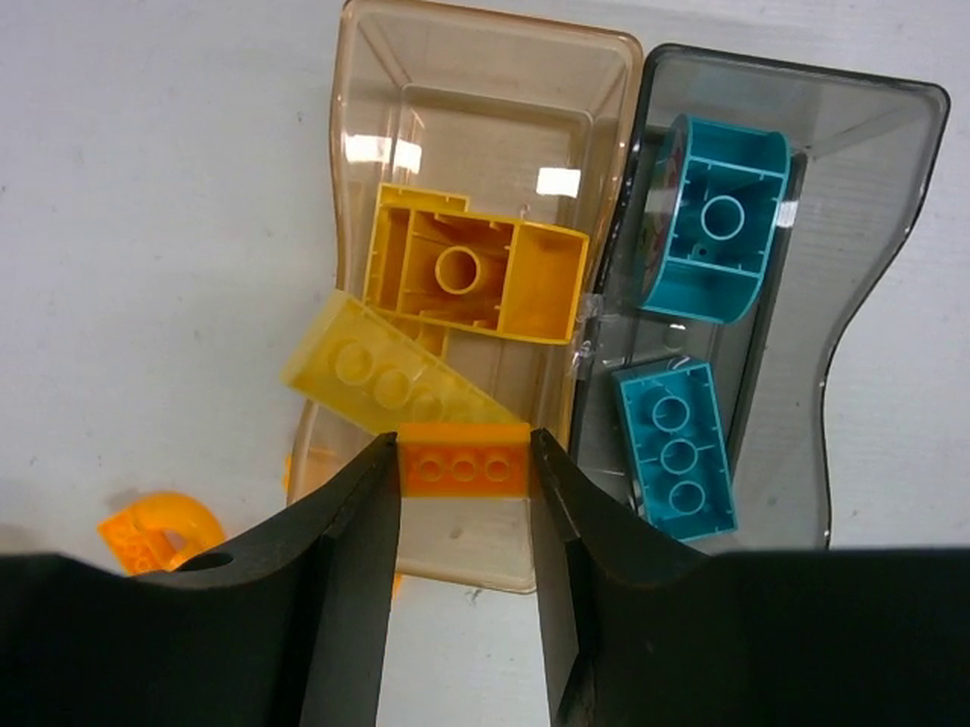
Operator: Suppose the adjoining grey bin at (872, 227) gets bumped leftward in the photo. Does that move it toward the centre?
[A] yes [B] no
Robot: [A] yes
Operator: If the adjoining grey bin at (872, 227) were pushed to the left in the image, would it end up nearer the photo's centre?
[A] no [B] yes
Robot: [B] yes
